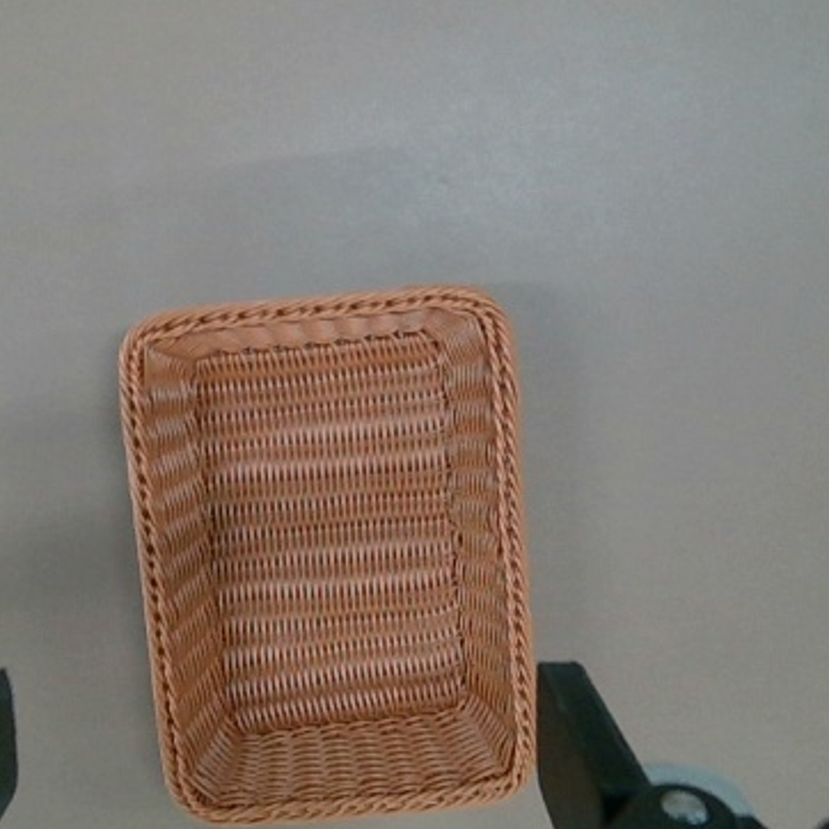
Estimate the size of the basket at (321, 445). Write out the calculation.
Physical size ≈ 33.2 cm
Edge pixels: (311, 302), (354, 813)
Size in pixels = sqrt((354 - 311)^2 + (813 - 302)^2) = 513 px
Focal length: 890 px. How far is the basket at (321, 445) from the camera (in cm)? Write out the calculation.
Distance from the camera = focal length * physical size / size in pixels = 890 * 33.2 / 513 = 57.6 cm
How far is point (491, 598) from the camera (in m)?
0.58
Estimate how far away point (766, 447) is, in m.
0.61
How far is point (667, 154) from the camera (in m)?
0.59
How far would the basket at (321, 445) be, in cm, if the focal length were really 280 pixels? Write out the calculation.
Distance from the camera = focal length * physical size / size in pixels = 280 * 33.2 / 513 = 18.1 cm
